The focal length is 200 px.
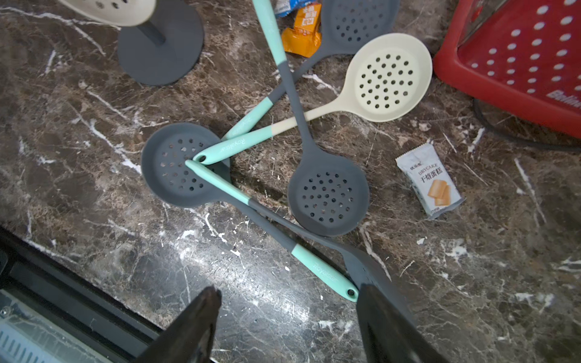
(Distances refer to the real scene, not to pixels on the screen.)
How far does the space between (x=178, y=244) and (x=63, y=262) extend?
0.171 meters

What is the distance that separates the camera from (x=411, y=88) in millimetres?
265

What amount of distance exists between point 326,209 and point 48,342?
415 mm

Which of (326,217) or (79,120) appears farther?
(79,120)

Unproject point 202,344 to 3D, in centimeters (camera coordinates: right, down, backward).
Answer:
(-3.4, 6.0, -8.0)

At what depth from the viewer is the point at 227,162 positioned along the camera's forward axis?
11.23 inches

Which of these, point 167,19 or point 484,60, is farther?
point 167,19

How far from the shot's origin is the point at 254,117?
0.288m

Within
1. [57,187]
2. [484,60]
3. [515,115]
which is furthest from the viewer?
[57,187]

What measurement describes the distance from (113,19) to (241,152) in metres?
0.177

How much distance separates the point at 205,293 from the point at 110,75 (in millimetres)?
397

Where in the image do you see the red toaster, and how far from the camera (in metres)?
(519, 59), 0.217 metres

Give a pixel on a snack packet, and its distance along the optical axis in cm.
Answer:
(430, 180), 26.3 cm

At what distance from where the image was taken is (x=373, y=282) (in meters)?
0.238

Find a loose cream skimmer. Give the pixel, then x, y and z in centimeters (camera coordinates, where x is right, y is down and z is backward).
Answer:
[389, 76], at (13.6, -13.1, -27.6)

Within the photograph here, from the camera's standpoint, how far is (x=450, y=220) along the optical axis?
270mm

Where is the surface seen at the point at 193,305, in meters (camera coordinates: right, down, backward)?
(-0.037, 0.045, -0.078)

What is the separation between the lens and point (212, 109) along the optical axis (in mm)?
307

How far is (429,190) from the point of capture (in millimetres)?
261

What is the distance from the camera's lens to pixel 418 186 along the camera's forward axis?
26.3cm
